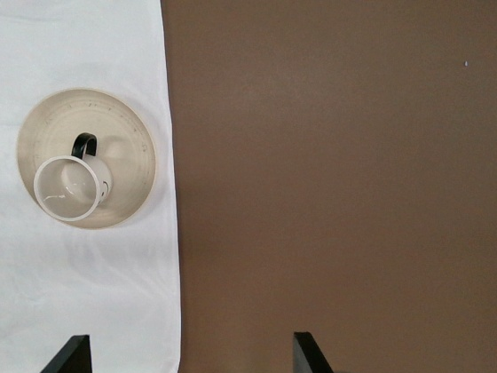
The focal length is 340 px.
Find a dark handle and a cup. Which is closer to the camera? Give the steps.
Dark handle: at (85, 142), depth: about 50.1 cm
Cup: at (72, 184), depth: about 57.7 cm
Compare the depths: 50.1 < 57.7
Answer: dark handle
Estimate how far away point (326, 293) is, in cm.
63.0
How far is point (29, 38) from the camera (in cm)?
52.9
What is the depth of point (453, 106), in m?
0.554
